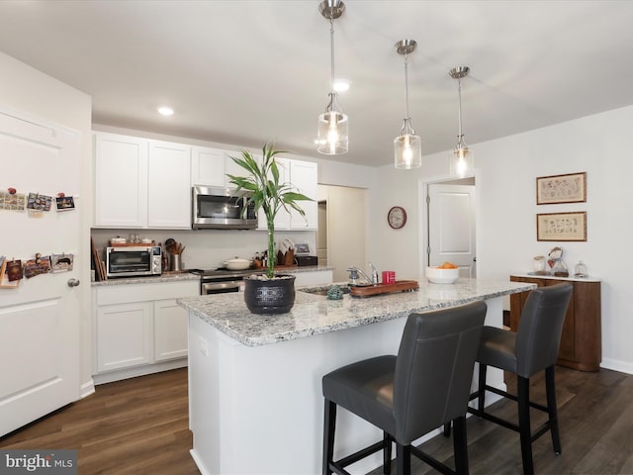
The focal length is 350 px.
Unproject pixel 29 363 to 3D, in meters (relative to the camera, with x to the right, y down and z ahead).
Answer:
(-1.94, 0.85, 2.38)

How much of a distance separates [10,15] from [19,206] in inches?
44.3

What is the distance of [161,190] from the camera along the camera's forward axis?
3496 millimetres

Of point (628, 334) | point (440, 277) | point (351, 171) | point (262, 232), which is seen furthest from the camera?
point (351, 171)

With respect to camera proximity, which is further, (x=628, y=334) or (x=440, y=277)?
(x=628, y=334)

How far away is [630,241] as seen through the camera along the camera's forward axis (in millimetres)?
3209

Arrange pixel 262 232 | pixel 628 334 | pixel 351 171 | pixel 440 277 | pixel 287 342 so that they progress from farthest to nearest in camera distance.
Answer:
pixel 351 171 > pixel 262 232 > pixel 628 334 > pixel 440 277 > pixel 287 342

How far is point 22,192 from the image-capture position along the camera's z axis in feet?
7.67

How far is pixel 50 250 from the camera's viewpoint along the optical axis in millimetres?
2523

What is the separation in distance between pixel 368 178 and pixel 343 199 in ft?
2.62

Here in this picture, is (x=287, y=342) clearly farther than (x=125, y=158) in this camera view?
No

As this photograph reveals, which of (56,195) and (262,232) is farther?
(262,232)

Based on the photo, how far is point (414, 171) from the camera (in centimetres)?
509

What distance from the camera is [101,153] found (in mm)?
3150

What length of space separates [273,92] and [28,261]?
212 cm

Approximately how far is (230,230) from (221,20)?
8.55ft

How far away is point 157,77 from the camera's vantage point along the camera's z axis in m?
2.54

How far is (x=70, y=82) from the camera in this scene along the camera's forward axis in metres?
2.62

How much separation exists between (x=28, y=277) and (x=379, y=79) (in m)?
2.79

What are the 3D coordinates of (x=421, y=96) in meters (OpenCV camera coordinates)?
(0.86, -1.16, 2.89)

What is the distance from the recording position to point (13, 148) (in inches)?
89.7

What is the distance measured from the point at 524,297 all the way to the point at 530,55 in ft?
7.87

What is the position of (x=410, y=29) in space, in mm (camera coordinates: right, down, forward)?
(528, -1164, 1969)
